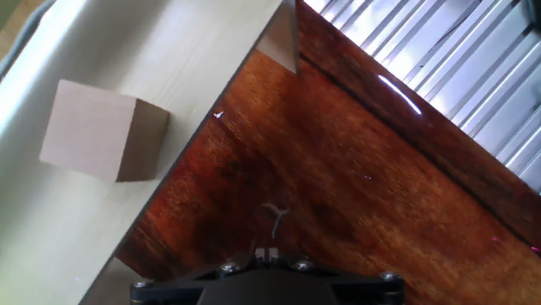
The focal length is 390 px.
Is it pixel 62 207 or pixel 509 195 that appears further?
pixel 509 195

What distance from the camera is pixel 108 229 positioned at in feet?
1.013

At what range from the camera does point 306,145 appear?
55.9cm

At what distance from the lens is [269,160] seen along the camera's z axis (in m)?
0.562

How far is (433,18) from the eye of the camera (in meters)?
0.557

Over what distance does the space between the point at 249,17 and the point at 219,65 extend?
0.045 metres

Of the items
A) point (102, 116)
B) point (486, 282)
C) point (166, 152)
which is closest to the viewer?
point (102, 116)

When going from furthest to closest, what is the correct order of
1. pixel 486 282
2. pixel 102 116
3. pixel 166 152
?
pixel 486 282 → pixel 166 152 → pixel 102 116

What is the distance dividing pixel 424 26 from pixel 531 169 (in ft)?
0.812

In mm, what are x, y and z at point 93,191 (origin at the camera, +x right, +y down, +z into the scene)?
(-141, 31, 312)

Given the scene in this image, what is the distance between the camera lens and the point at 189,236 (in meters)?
0.565

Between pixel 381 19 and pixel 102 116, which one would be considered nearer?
pixel 102 116

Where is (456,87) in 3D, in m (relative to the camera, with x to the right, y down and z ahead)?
(0.264, -0.092, 0.548)

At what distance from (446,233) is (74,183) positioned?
46.6 cm

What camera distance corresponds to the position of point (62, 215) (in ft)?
1.027

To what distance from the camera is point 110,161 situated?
0.817ft

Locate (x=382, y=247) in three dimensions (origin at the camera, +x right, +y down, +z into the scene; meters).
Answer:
(0.156, 0.132, 0.542)

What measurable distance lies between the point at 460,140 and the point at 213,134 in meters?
0.351

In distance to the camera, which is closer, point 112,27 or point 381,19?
point 112,27

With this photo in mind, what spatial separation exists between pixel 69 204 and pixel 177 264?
0.916 feet

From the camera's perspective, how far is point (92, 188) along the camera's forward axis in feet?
1.023

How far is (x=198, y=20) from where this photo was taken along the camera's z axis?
12.31 inches

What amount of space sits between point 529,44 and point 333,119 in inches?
11.61
